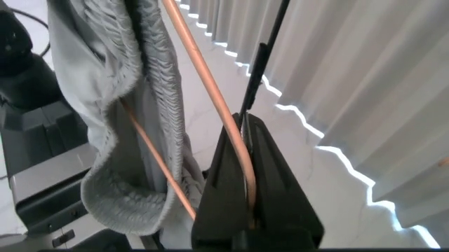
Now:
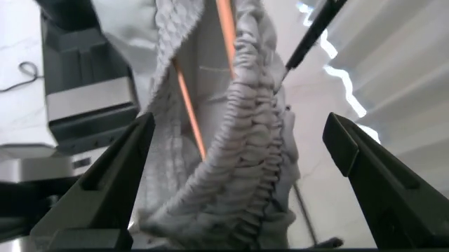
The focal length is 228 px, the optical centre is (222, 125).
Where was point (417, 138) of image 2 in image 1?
[373, 143]
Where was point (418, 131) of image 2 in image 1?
[371, 136]
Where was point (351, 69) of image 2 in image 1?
[298, 102]
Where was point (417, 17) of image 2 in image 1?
[330, 50]
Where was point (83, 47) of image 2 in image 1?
[48, 122]
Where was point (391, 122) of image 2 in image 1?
[348, 136]
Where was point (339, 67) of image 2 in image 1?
[287, 104]
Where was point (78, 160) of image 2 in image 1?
[59, 236]
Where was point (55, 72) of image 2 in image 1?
[18, 152]
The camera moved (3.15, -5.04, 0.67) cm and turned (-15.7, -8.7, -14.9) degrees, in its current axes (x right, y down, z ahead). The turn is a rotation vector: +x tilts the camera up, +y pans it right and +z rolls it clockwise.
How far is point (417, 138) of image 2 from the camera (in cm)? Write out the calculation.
Match in image 1: (373, 143)
Lens distortion: too large to triangulate
Estimated depth ≈ 106.8 cm
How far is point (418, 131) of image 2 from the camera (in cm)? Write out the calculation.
Match in image 1: (371, 136)
Lens distortion: too large to triangulate
Estimated depth ≈ 106.2 cm
